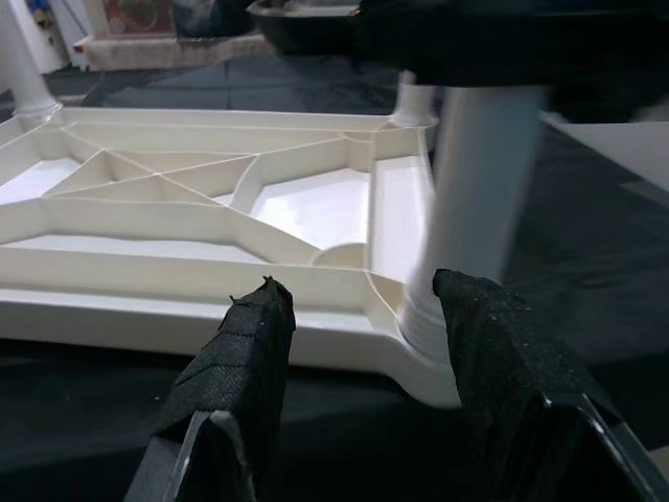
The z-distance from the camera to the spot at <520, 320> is 7.5 centimetres.
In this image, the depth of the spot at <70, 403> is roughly 21.3 centimetres.
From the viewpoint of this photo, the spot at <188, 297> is 23.1 centimetres away.
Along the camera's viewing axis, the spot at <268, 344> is 7.8 centimetres out.
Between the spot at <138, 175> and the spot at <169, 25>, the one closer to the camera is the spot at <138, 175>.
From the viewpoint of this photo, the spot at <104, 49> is 107.4 centimetres away.
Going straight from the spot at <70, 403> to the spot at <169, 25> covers 113.2 centimetres.
